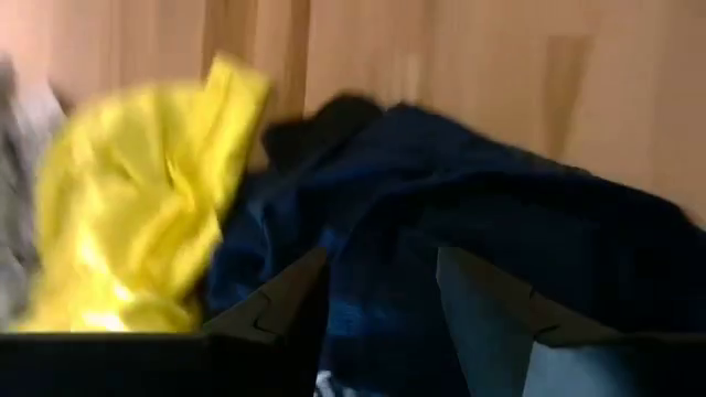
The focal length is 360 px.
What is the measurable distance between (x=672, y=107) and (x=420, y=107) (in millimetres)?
187

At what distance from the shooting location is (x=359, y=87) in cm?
28.2

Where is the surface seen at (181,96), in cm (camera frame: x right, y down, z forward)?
(-14.0, -8.4, 28.5)

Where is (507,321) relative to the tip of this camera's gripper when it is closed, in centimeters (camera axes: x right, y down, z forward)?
(1.8, 0.3, -4.3)

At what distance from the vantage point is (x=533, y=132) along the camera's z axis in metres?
0.274

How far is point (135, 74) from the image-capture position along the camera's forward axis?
0.293 meters

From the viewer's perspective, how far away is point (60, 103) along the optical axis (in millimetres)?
298

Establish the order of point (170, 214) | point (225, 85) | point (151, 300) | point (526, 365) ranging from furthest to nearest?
point (225, 85)
point (170, 214)
point (151, 300)
point (526, 365)

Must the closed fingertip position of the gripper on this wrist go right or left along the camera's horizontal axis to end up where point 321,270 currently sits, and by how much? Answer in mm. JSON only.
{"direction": "left", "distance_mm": 19}

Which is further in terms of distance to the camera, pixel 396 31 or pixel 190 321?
pixel 396 31

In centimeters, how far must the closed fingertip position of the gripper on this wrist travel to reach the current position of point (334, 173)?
9.4

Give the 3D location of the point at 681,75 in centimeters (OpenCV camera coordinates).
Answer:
(24.2, -9.4, 26.3)

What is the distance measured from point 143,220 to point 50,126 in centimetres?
14.1

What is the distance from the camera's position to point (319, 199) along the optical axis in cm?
19.4

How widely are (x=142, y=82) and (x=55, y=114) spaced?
8.1 centimetres

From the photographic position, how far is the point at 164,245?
0.801 ft

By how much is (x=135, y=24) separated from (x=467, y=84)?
0.274 metres

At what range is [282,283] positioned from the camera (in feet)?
0.255

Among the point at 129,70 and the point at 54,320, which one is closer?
the point at 54,320

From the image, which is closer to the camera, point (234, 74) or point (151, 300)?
point (151, 300)

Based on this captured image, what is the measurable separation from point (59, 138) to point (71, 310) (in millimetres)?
131

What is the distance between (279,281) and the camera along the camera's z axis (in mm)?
80

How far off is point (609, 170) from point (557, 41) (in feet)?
0.347

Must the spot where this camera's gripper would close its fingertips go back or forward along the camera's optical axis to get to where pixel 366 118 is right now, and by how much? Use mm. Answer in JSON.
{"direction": "forward", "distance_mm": 153}

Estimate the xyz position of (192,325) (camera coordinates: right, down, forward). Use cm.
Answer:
(-10.5, 8.0, 22.9)

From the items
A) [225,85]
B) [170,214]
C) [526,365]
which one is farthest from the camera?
[225,85]

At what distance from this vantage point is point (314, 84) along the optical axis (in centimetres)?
28.4
